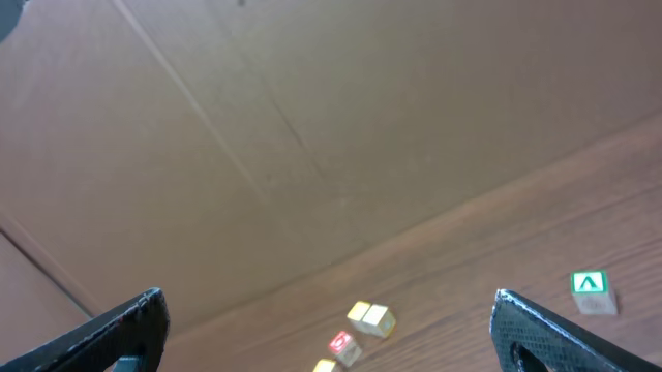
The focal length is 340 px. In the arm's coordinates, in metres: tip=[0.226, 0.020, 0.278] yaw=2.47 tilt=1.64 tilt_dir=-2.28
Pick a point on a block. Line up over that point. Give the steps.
Block: pixel (594, 295)
Where the gripper would land: below the image
Gap right in the image ≈ 0.138 m
Gap up in the image ≈ 0.198 m
Image right, in the arm's axes = (cos(yaw), sin(yaw)) = (cos(2.47), sin(2.47)) = (-0.783, 0.622)
Image up, in the arm's axes = (-sin(yaw), cos(yaw)) = (-0.622, -0.783)
Move = gap right × image right + gap up × image up = 0.138 × (-0.783, 0.622) + 0.198 × (-0.622, -0.783) = (-0.231, -0.069) m
Goal = tip + move = (0.226, 0.020) + (-0.231, -0.069) = (-0.005, -0.049) m
Length of the move = √((-0.231)² + (-0.069)²) = 0.241 m
Lined up before moving (within 0.02 m)? 0.241 ≥ 0.02, so no
